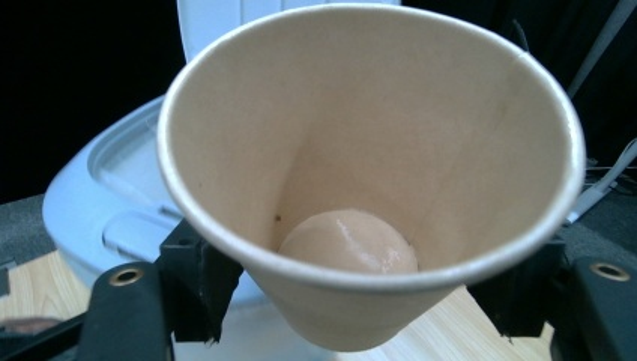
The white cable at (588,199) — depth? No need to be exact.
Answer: ~1544 millimetres.
